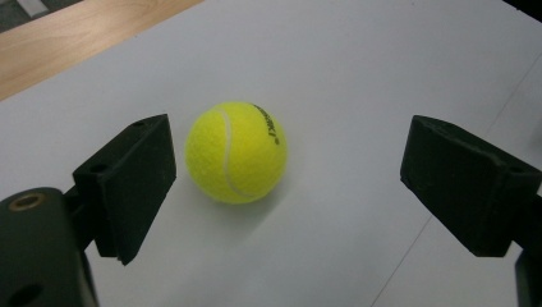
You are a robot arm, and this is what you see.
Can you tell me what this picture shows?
A yellow-green tennis ball rests on a white surface between the two dark jaws of a gripper, with a strip of light wood in the upper left corner.
Teleop here, how wide is the ball at (235, 152) so I can set the jaws, in meters?
roughly 0.060 m
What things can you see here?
Tennis ball, dark gripper jaws, white surface, light wood strip
